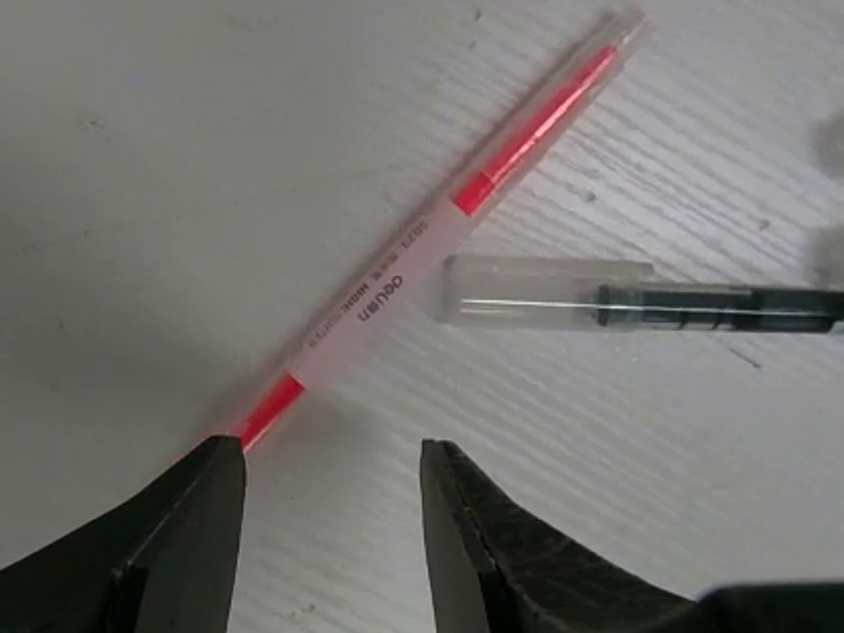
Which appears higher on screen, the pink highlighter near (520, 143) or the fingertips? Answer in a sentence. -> The pink highlighter near (520, 143) is higher in the frame.
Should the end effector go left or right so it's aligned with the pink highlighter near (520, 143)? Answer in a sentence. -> In this image, the pink highlighter sits on the gripper's right.
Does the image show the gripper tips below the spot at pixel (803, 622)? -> No.
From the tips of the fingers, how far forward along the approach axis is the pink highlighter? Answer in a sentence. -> To be level with the pink highlighter, the gripper must still advance 5.7 cm.
